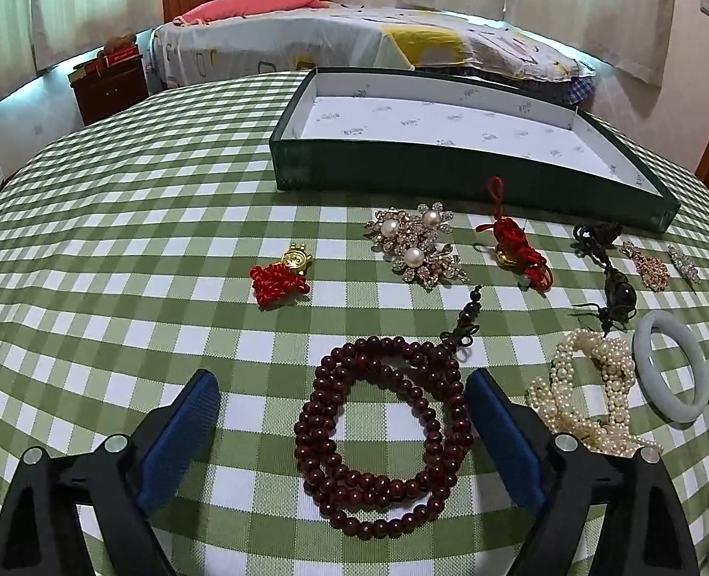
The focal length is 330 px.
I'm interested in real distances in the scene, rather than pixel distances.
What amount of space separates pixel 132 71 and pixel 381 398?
220.4cm

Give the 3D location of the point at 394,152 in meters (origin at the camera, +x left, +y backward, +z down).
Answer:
(-0.023, -0.175, -0.075)

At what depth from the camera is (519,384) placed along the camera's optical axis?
0.121 metres

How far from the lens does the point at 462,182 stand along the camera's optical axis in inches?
7.44

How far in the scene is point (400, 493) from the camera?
0.294 feet

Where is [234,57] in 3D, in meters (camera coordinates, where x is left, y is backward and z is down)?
(0.371, -0.815, -0.724)

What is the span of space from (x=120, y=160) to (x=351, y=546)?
34.2 cm

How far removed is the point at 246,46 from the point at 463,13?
1.432 metres

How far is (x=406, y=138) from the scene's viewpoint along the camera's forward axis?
0.257 meters

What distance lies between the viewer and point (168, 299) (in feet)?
0.467

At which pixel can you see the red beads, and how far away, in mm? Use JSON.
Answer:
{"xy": [378, 436], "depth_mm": 108}

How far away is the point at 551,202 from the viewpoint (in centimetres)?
19.4

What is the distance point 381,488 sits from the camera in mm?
91

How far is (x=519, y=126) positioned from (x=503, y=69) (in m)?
0.597

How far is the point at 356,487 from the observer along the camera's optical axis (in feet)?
0.301

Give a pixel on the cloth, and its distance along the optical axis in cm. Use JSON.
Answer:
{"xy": [126, 261], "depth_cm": 15.8}

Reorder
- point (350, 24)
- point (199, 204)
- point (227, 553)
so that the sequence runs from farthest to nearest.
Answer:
point (350, 24) > point (199, 204) > point (227, 553)

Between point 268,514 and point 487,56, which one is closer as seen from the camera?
point 268,514

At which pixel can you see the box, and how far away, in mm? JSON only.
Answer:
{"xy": [451, 173], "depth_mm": 184}

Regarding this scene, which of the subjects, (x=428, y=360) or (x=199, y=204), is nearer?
(x=428, y=360)
